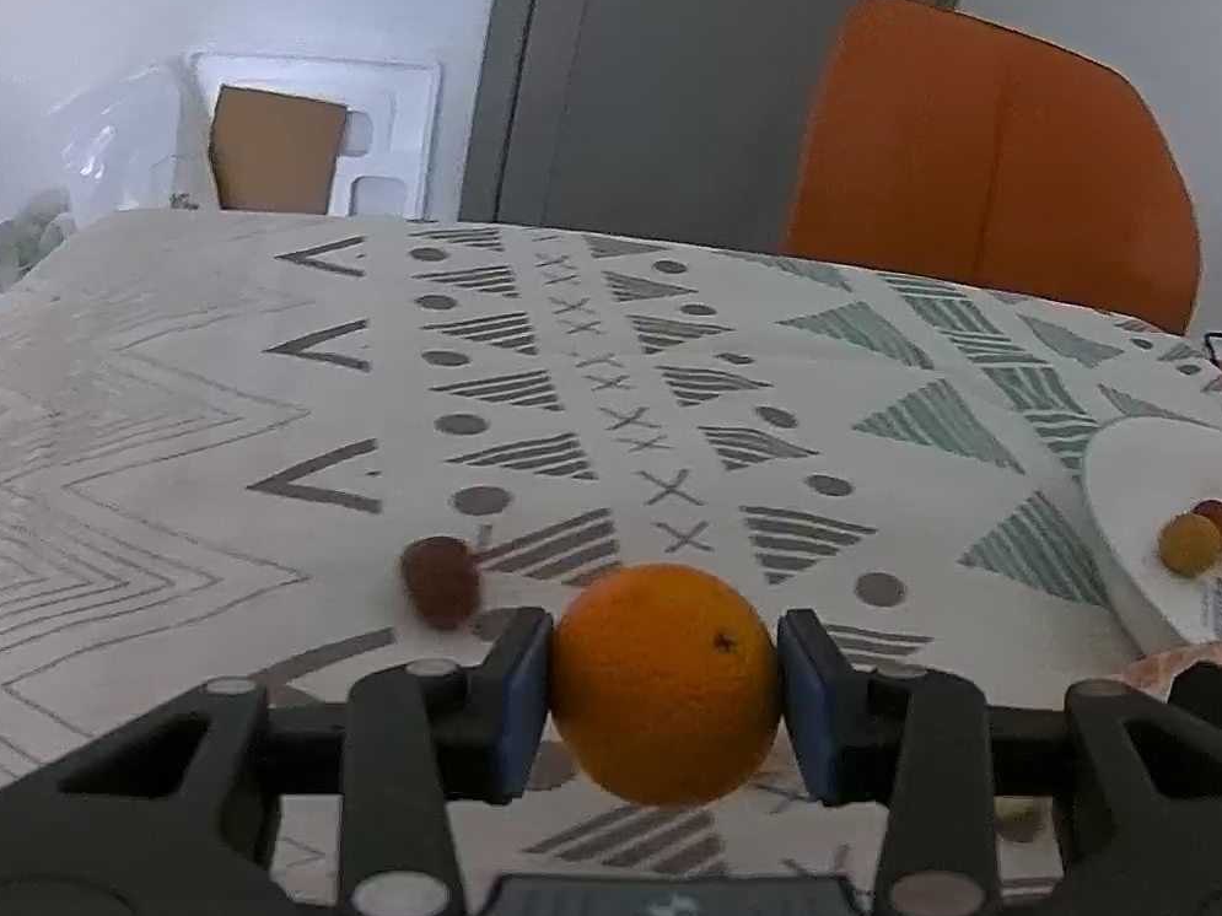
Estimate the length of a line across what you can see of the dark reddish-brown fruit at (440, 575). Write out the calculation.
Real size ≈ 2.5 cm
Endpoints: (428, 537), (457, 626)
Size in the image = sqrt((457 - 428)^2 + (626 - 537)^2) = 94 px
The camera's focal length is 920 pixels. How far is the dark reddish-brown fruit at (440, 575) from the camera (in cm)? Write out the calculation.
Depth = focal length * real size / size in the image = 920 * 2.5 / 94 = 24.5 cm
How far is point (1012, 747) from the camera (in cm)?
9.3
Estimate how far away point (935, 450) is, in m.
0.38
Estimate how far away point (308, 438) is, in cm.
29.4
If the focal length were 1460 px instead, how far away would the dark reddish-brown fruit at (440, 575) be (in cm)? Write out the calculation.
Depth = focal length * real size / size in the image = 1460 * 2.5 / 94 = 38.8 cm
